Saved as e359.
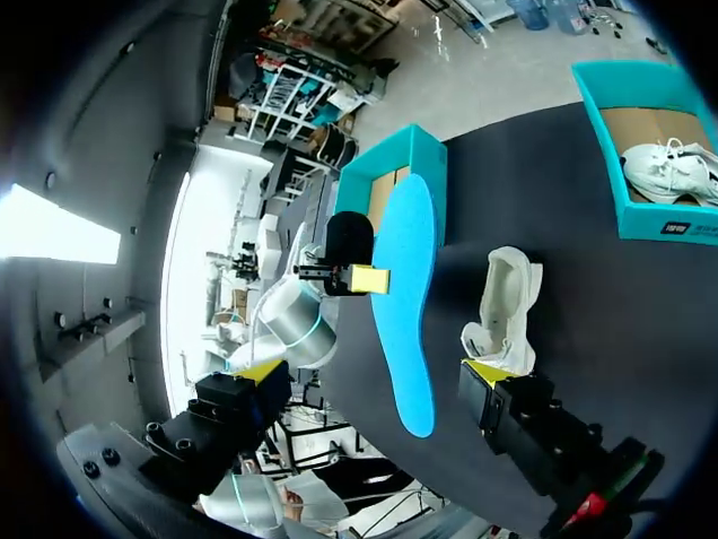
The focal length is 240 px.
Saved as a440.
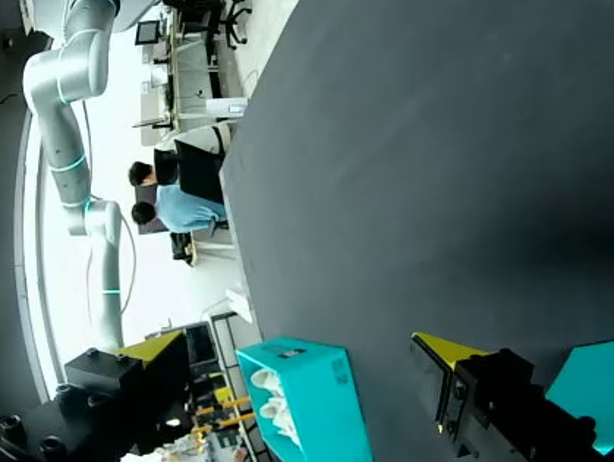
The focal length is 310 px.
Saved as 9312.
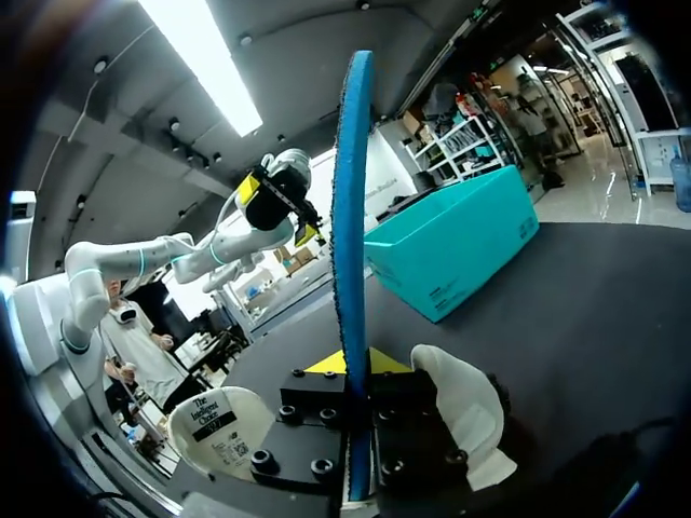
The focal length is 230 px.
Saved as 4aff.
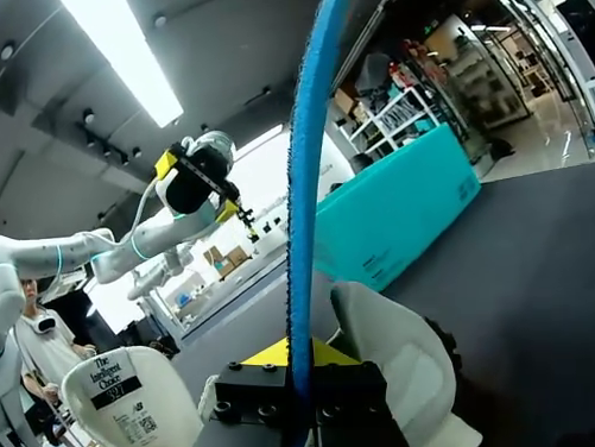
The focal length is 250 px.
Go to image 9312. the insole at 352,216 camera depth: 0.07 m
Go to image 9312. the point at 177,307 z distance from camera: 2.14 m
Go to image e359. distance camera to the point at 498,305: 0.38 m
